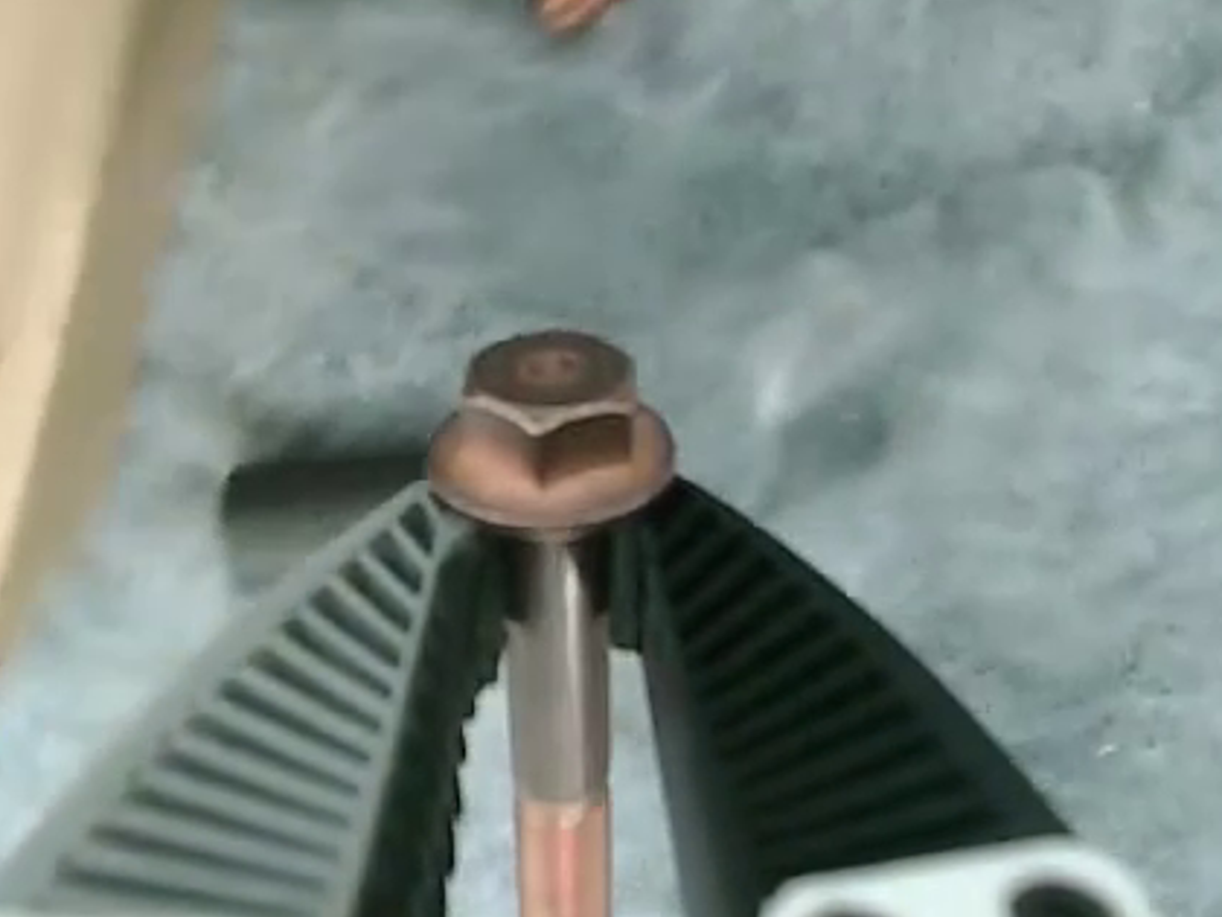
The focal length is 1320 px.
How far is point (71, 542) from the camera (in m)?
0.185
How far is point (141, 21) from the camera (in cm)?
13.2
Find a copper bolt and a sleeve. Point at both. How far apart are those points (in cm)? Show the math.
Copper bolt: pixel (557, 662), depth ≈ 12.2 cm
Sleeve: pixel (289, 499), depth ≈ 17.8 cm
Difference across the image ≈ 4.0 cm
Depth difference = 17.8 - 12.2 = 5.6 cm
Distance = sqrt(difference across the image^2 + depth difference^2) = sqrt(4.0^2 + 5.6^2) = 6.9 cm
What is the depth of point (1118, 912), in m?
0.075
